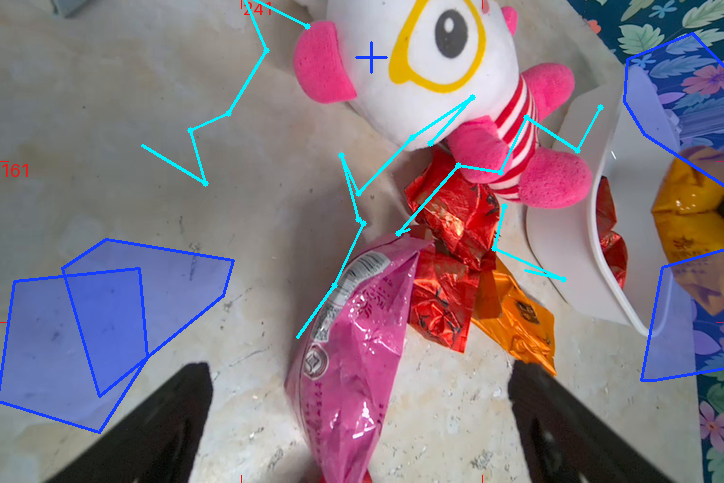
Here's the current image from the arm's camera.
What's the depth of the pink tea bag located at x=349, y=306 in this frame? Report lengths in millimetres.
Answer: 160
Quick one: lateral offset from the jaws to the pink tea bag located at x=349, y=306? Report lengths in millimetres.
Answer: 9 left
